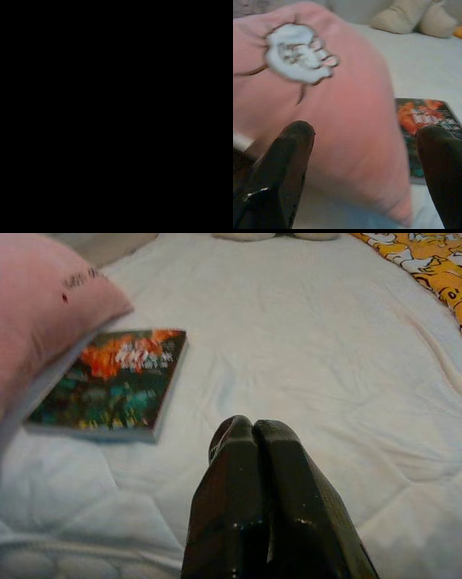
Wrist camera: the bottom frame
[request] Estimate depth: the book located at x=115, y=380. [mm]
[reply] roughly 373 mm
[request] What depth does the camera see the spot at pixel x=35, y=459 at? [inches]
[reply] roughly 12.2 in
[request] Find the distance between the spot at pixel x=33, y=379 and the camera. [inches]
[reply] roughly 15.4 in
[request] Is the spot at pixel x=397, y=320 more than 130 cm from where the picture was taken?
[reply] no
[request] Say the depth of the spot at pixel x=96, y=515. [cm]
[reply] roughly 29.4 cm
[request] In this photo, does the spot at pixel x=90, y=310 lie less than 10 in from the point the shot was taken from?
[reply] no
